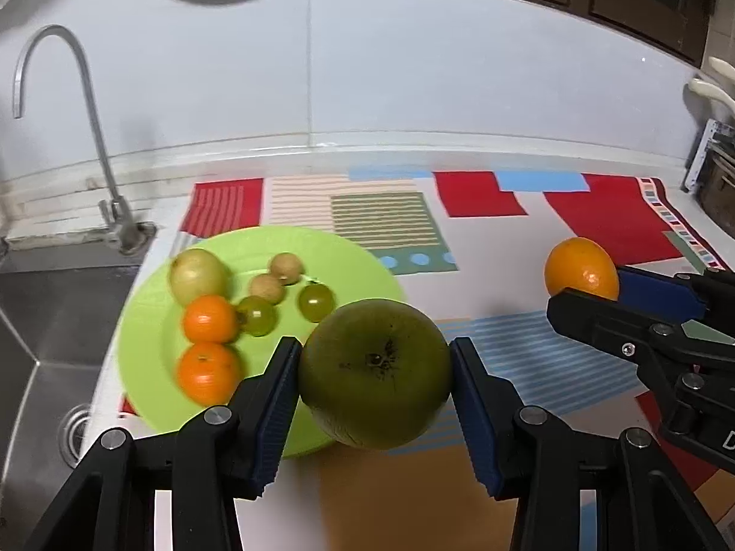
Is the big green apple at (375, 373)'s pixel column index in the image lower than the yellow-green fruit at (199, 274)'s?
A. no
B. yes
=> A
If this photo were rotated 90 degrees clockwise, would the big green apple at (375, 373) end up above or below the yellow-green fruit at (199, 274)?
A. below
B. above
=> A
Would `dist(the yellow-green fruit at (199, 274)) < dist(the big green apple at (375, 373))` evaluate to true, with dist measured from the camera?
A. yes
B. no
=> B
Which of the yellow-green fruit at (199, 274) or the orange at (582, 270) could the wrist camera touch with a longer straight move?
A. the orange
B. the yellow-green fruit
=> B
